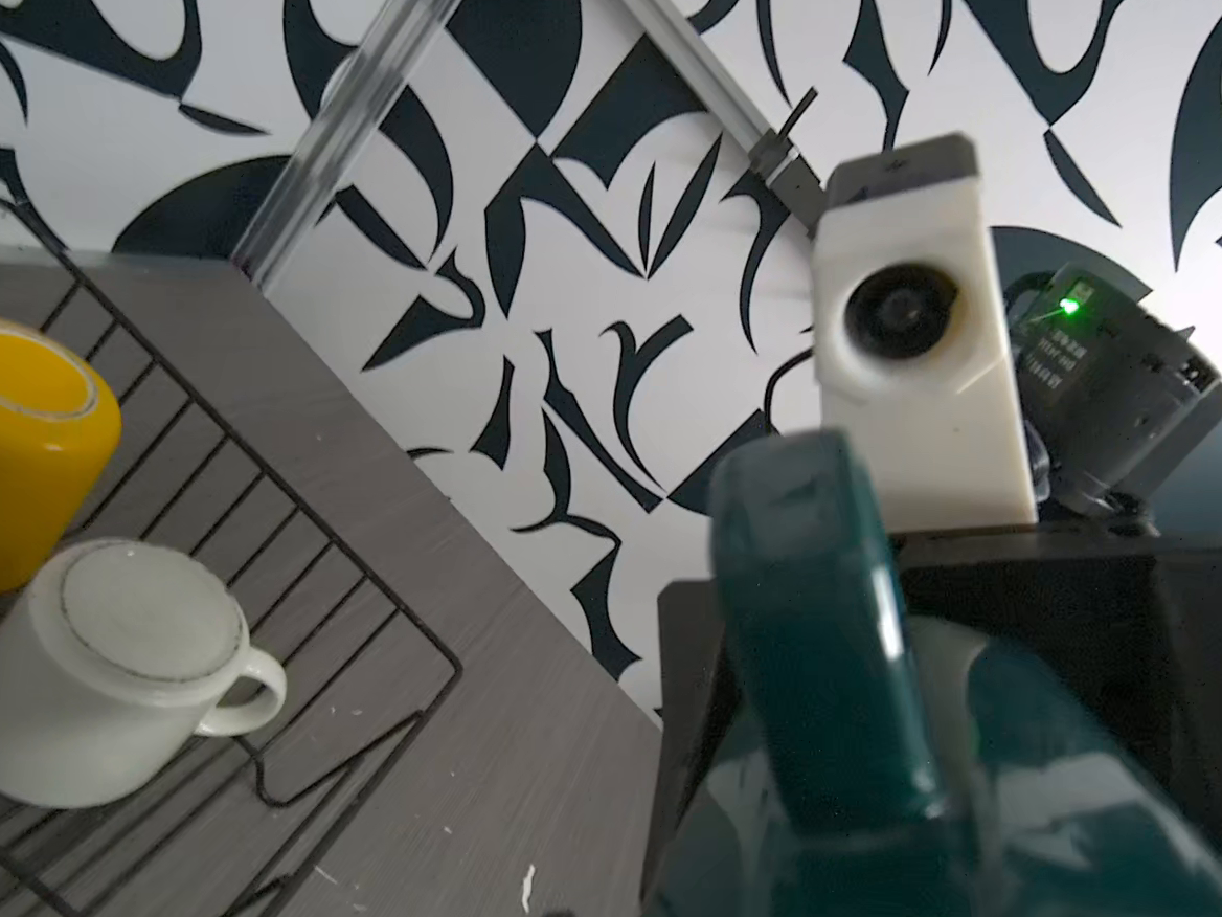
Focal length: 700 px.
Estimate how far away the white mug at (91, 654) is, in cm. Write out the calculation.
Actual span ≈ 9.8 cm
Opposite edges: (46, 563), (152, 775)
Apparent span = √((152 - 46)² + (775 - 563)²) = 237 px
Depth = focal length · actual span / apparent span = 700 · 9.8 / 237 = 28.9 cm
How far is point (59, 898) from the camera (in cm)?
29.1
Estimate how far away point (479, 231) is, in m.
0.714
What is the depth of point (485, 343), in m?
0.747
